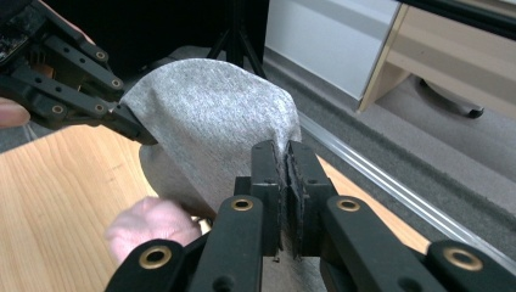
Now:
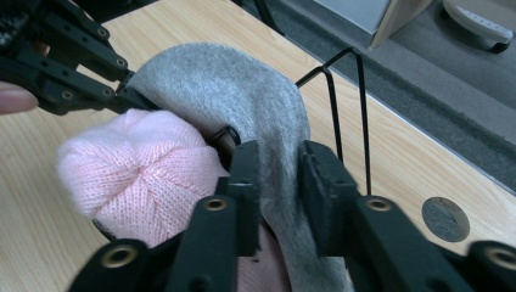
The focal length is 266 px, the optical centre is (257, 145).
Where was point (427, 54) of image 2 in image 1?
[410, 117]
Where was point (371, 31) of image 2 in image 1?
[358, 97]
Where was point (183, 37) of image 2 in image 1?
hidden
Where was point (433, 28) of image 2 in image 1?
[415, 95]
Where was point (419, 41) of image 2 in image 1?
[402, 106]
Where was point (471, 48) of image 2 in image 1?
[450, 113]
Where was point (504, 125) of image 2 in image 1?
[486, 186]
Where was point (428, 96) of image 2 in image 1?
[413, 157]
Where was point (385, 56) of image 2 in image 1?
[372, 119]
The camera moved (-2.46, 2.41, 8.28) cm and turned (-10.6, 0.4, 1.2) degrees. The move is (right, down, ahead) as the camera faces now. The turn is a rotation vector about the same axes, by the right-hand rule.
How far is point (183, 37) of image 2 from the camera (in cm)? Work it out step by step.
Match in image 1: hidden, so can't triangulate
Depth by eye ~ 42.6 cm
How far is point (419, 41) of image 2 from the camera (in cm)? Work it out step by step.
Match in image 1: (402, 106)
Lens distortion: small
Without the rotation = (402, 106) rotated by (10.6, -0.4, -1.2) degrees = (405, 51)
Shift in x = 405 - 419 = -14 px
Pixels from centre = 405 - 257 = 148 px
Depth = (focal length * move right - pixels from centre * move ahead) / shift = (266 * (-2.46) - 148 * 8.28) / (-14) = (-654.36 - 1225.44) / (-14) = -1879.8 / (-14) = 134.3 cm
